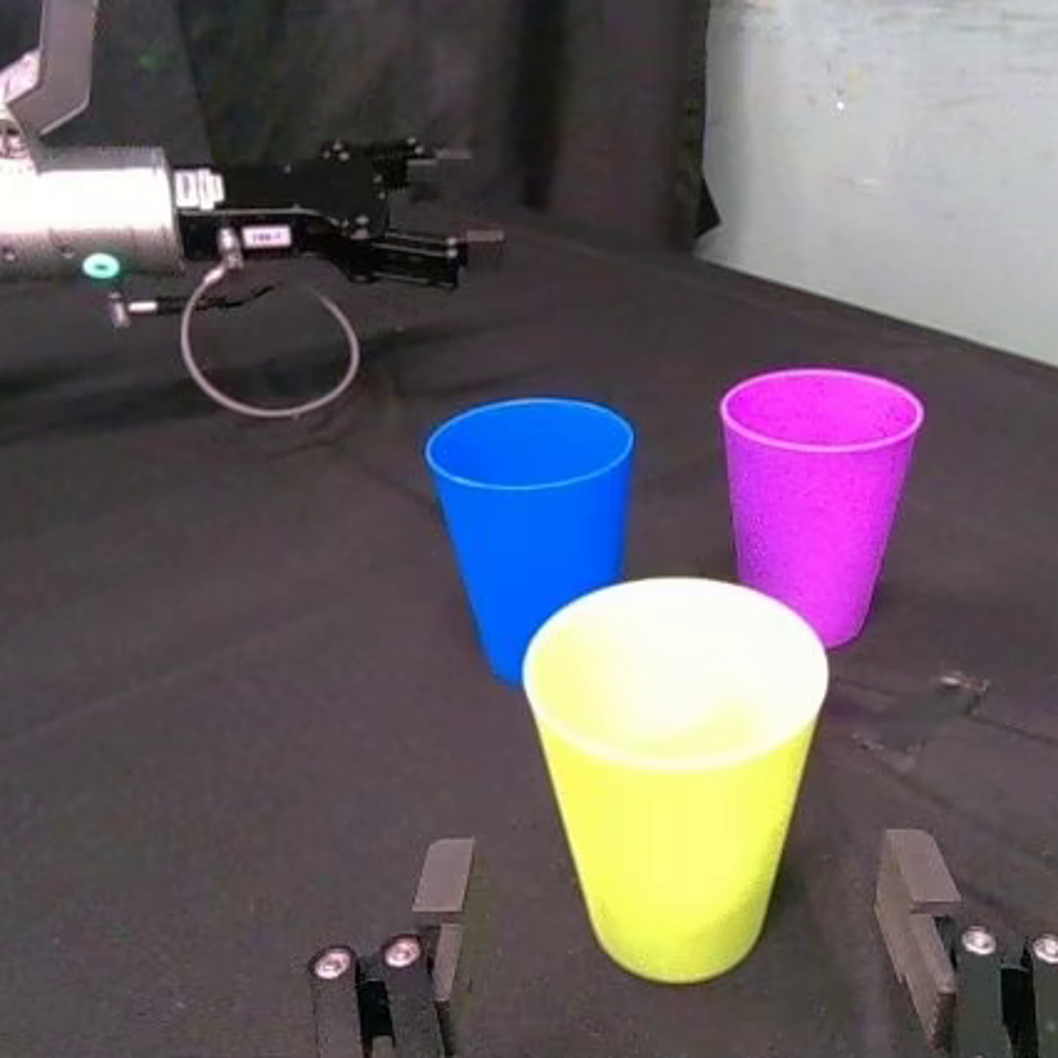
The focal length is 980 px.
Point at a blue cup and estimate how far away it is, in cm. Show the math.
Location: (505, 460)
Edge pixels: (458, 556), (626, 506)
Apparent span = sqrt((626 - 458)^2 + (556 - 506)^2) = 175 px
Real span: about 5.4 cm
Depth = focal length * real span / apparent span = 980 * 5.4 / 175 = 30.2 cm
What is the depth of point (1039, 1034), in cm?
14.0
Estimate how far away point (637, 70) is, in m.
0.910
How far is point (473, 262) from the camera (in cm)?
47.4
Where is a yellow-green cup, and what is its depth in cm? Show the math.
Location: (671, 689)
Edge pixels: (601, 944), (701, 580)
Apparent span = sqrt((701 - 601)^2 + (944 - 580)^2) = 377 px
Real span: about 9.3 cm
Depth = focal length * real span / apparent span = 980 * 9.3 / 377 = 24.2 cm
